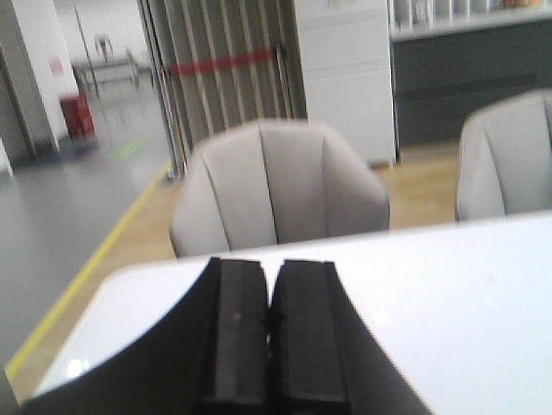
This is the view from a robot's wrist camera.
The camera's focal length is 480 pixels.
Prompt: When you look at this photo, can you tell me which of the two, pixel <268, 232> or pixel <133, 289>, is positioned farther away from the camera that took it?
Response: Pixel <268, 232>

Prompt: Can you tell me whether pixel <279, 208> or pixel <438, 343> is closer to the camera?
Response: Pixel <438, 343>

Prompt: Determine whether pixel <550, 404> is positioned at a distance of less than 80 cm from the camera.
Response: Yep

Prompt: What is the direct line distance between pixel <133, 289> and pixel <268, 232>? (Unit: centimeters)
Response: About 40.9 cm

Prompt: Pixel <109, 335> nearer to the lens than pixel <345, 342>?
Response: Nope

